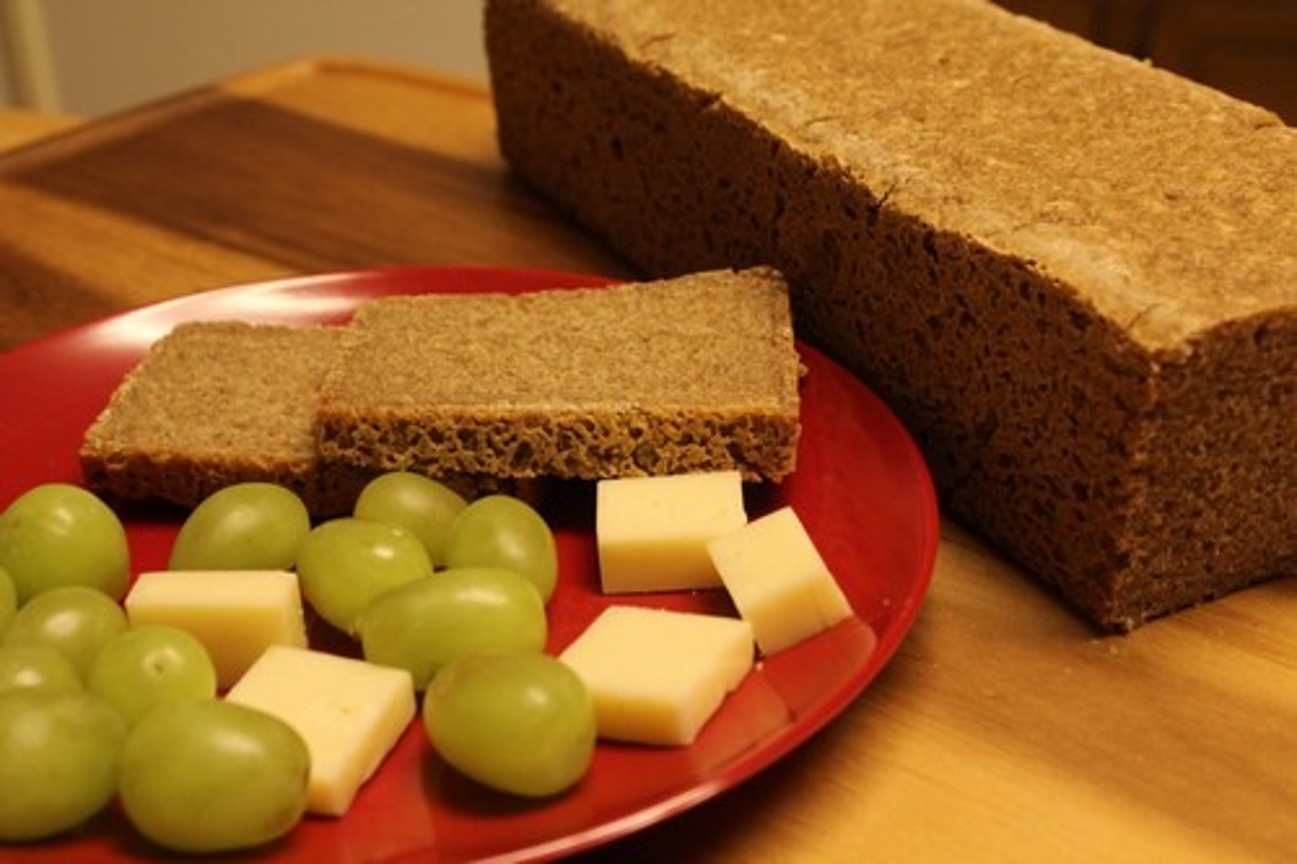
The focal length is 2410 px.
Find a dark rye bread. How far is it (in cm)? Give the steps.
Location: (574, 382)
Edge pixels: (325, 393), (797, 372)
Size in pixels = √((797 - 325)² + (393 - 372)²) = 472 px
True size ≈ 8.4 cm
Depth = focal length × true size / size in pixels = 2410 × 8.4 / 472 = 42.9 cm
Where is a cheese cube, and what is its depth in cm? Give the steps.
Location: (660, 670)
Edge pixels: (584, 681), (750, 657)
Size in pixels = √((750 - 584)² + (681 - 657)²) = 168 px
True size ≈ 2.6 cm
Depth = focal length × true size / size in pixels = 2410 × 2.6 / 168 = 37.3 cm
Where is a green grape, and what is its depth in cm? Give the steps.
Location: (214, 777)
Edge pixels: (118, 774), (307, 779)
Size in pixels = √((307 - 118)² + (779 - 774)²) = 189 px
True size ≈ 2.7 cm
Depth = focal length × true size / size in pixels = 2410 × 2.7 / 189 = 34.4 cm
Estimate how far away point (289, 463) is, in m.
0.428
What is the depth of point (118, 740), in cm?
34.8
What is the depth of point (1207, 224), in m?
0.409
